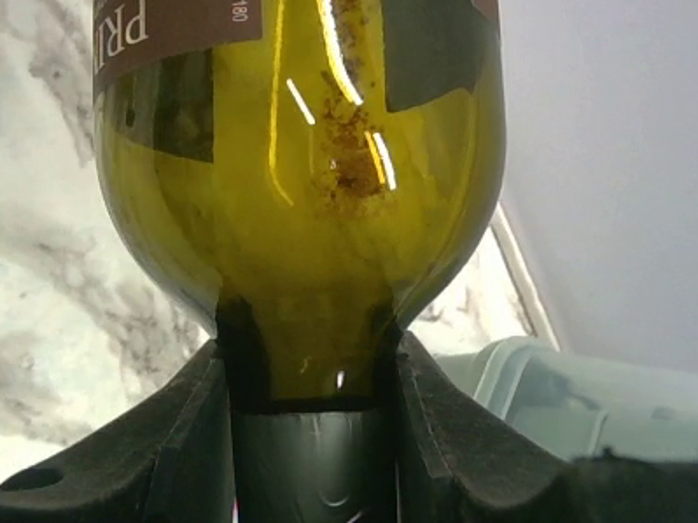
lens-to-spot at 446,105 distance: 4.1 inches
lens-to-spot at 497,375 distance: 11.6 inches
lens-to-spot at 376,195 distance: 3.9 inches
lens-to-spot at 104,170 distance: 4.5 inches
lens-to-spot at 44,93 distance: 11.8 inches
